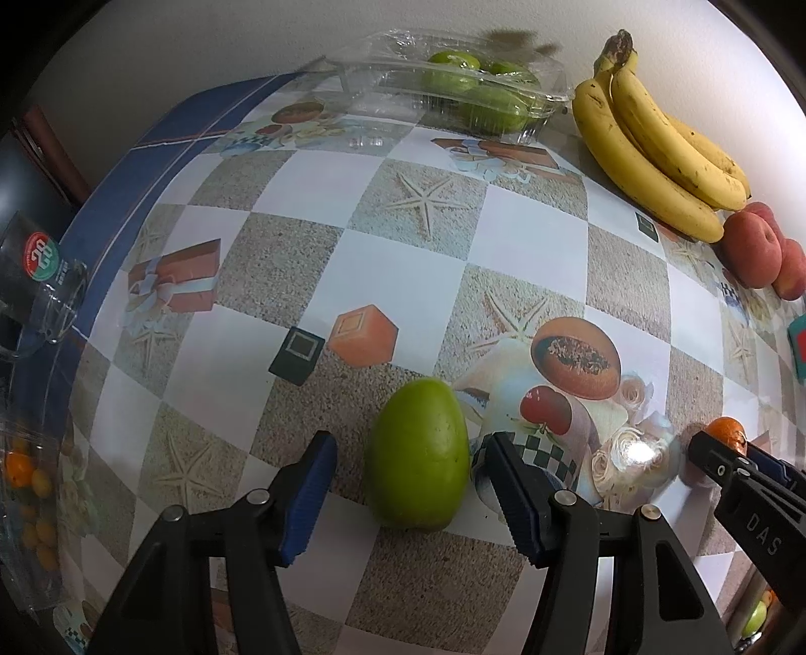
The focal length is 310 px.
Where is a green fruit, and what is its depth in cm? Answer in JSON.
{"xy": [418, 451], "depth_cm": 9.1}
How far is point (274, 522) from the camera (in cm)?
6.3
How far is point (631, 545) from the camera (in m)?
0.051
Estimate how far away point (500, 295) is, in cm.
14.4
